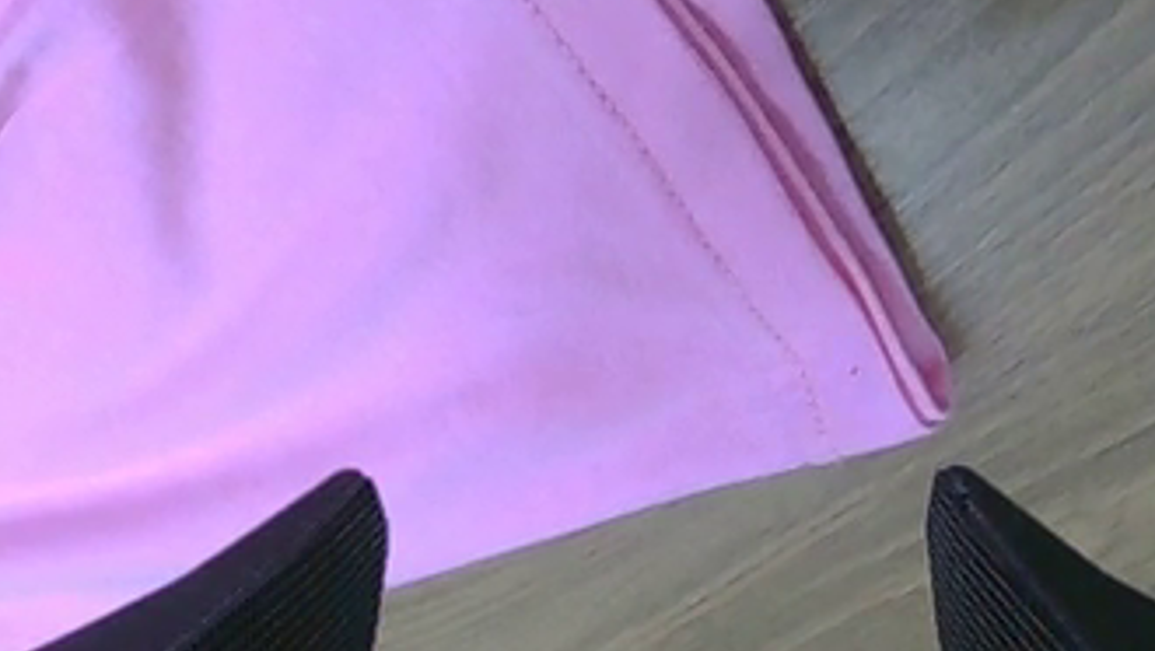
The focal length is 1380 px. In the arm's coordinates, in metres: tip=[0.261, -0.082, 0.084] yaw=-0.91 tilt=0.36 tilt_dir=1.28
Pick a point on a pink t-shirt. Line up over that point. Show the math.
Pink t-shirt: at (183, 61)
Going straight down, the gripper lands at: (757, 198)
Error right in the image ~ -0.090 m
Error up in the image ~ 0.016 m
Image right, in the arm's axes = (cos(yaw), sin(yaw)) = (cos(-0.91), sin(-0.91)) = (0.614, -0.790)
Image up, in the arm's axes = (-sin(yaw), cos(yaw)) = (0.790, 0.614)
Move = error right * image right + error up * image up = -0.090 * (0.614, -0.790) + 0.016 * (0.790, 0.614) = (-0.043, 0.081) m
Target = tip + move = (0.261, -0.082) + (-0.043, 0.081) = (0.218, -0.001) m
Distance to move = sqrt((-0.043)**2 + 0.081**2) = 0.092 m
Lined up before moving (within 0.02 m)? 0.092 >= 0.02, so no
